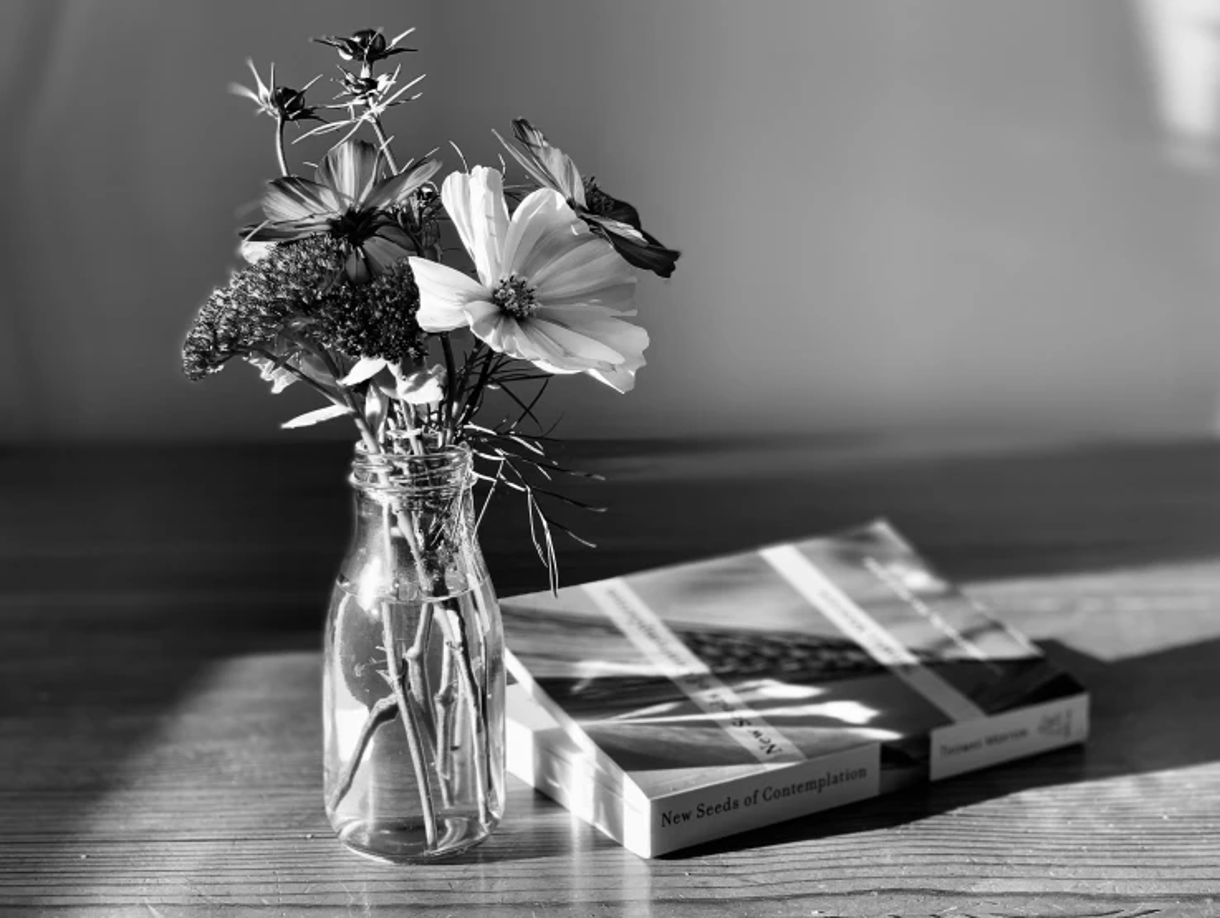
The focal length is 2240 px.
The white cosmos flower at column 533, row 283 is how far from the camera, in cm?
75.6 cm.

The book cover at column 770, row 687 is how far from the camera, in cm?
92.1 cm.

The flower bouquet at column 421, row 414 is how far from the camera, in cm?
79.2 cm.

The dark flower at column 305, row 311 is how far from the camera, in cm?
74.6 cm.

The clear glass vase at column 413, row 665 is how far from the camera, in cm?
80.1 cm.

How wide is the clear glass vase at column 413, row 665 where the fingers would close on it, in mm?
63 mm.

